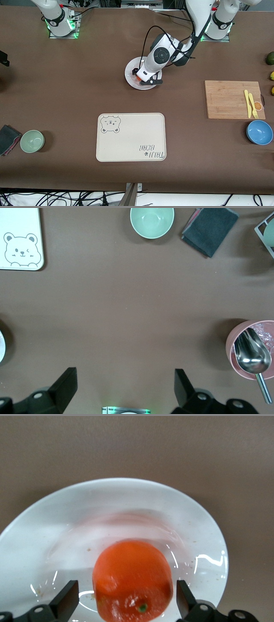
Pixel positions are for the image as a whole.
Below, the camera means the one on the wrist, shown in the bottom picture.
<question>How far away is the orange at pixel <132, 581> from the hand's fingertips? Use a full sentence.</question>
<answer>The gap from the gripper tips to the orange at pixel <132, 581> is around 38 mm.</answer>
